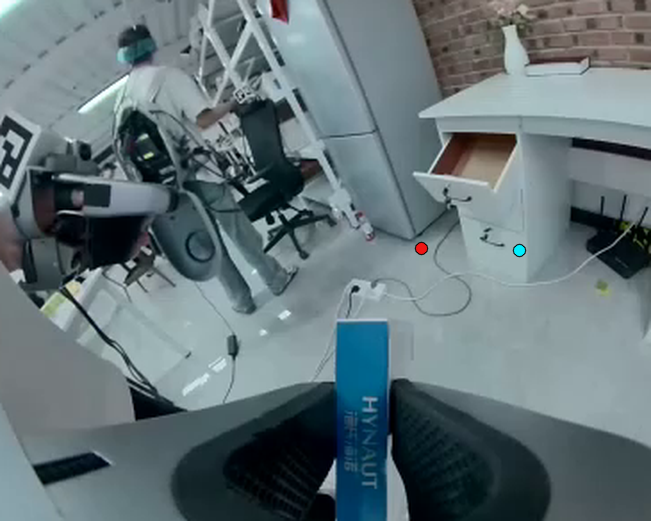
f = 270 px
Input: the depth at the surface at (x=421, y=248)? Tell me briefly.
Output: The depth is 174 centimeters.
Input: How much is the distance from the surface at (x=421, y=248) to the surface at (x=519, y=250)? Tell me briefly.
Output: Approximately 71 centimeters.
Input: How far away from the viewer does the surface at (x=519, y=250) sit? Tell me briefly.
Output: Depth: 107 centimeters.
